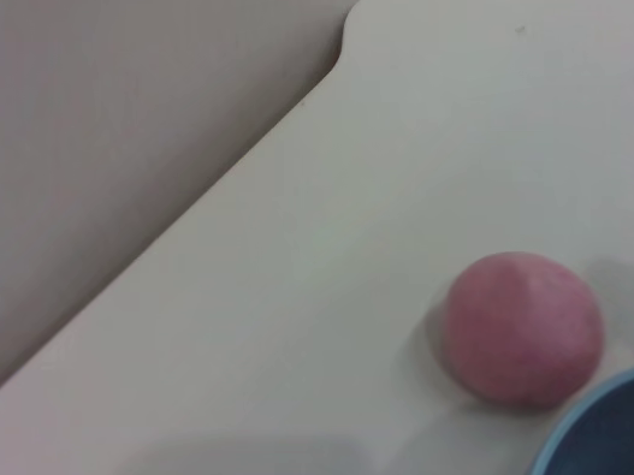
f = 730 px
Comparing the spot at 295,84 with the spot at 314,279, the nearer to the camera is the spot at 314,279.
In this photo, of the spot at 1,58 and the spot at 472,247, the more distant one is the spot at 472,247.
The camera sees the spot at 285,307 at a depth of 341 mm.
